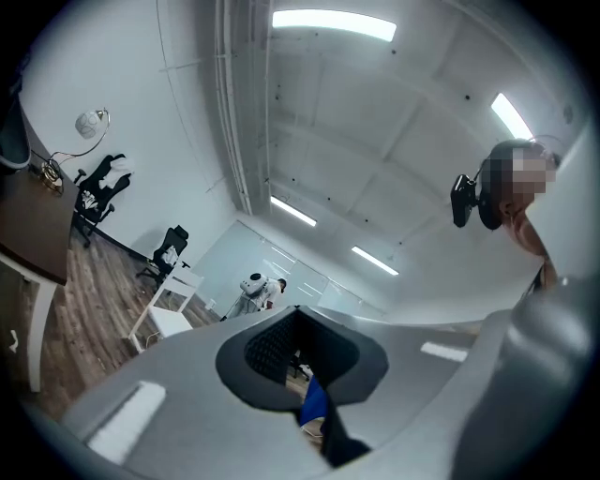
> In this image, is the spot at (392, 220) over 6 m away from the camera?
No.
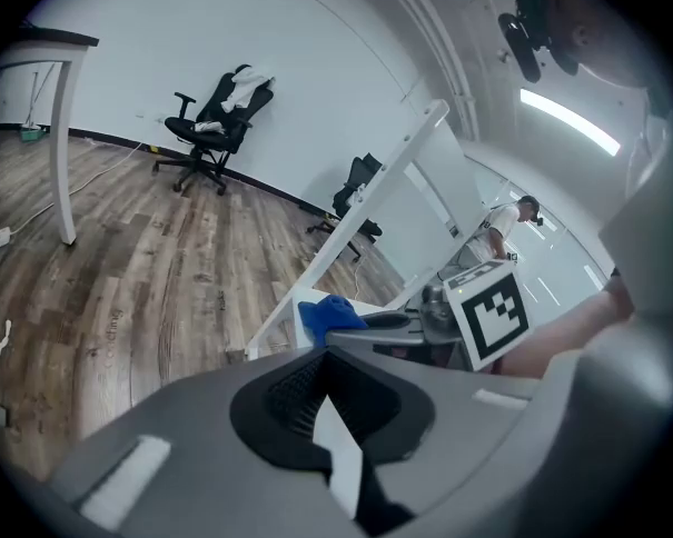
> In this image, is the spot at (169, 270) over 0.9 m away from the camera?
No.
